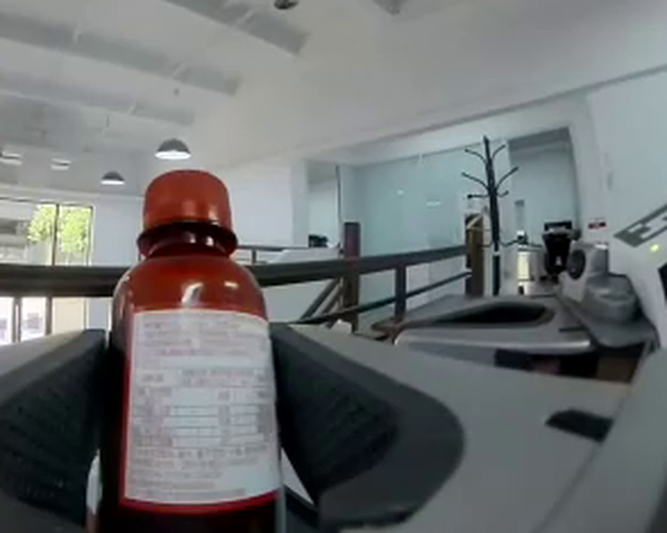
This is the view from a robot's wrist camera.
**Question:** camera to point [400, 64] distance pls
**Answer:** around 3.8 metres

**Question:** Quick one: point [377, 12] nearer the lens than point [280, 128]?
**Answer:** yep

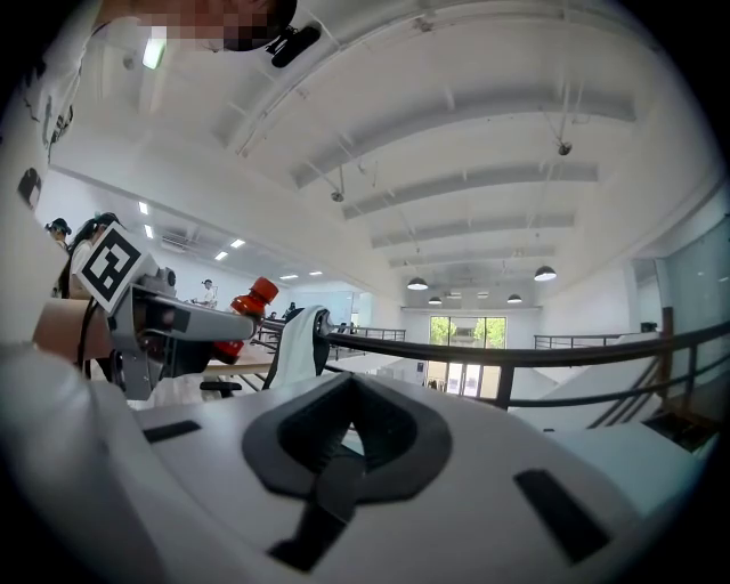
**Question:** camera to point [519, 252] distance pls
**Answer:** around 3.8 metres

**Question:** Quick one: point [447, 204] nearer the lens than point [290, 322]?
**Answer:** nope

